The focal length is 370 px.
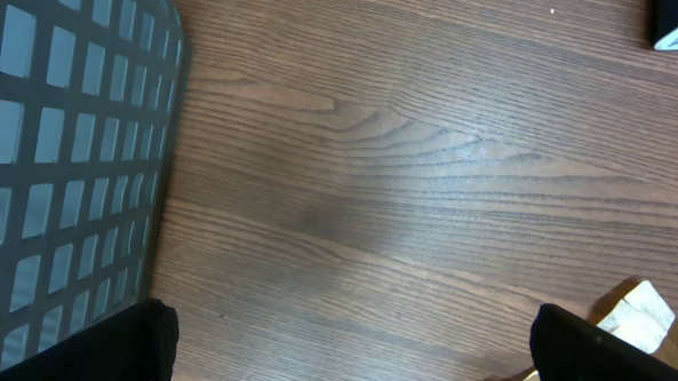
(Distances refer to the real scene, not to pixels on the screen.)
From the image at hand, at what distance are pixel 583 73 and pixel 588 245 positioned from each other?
150 millimetres

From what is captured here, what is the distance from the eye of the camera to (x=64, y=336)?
0.721 ft

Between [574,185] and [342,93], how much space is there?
0.220m

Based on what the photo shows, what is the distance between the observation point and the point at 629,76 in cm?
30.9

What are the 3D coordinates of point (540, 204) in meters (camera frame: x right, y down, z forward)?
(0.178, 0.012, 0.322)

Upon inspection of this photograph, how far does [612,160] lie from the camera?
1.033ft

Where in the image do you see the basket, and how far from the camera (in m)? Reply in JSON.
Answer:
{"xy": [74, 119], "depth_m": 0.195}

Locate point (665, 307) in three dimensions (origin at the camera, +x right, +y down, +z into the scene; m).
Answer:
(0.290, 0.103, 0.318)

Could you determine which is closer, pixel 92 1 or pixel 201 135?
pixel 92 1

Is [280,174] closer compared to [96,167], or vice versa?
[96,167]

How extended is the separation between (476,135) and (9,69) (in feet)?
1.001

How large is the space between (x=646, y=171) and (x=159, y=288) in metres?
0.454

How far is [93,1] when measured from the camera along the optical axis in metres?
0.193

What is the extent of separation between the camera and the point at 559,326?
0.083 m

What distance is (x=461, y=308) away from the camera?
1.097 feet

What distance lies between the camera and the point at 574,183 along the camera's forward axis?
0.319 m

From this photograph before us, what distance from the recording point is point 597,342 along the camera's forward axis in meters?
0.071

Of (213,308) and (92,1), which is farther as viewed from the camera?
(213,308)
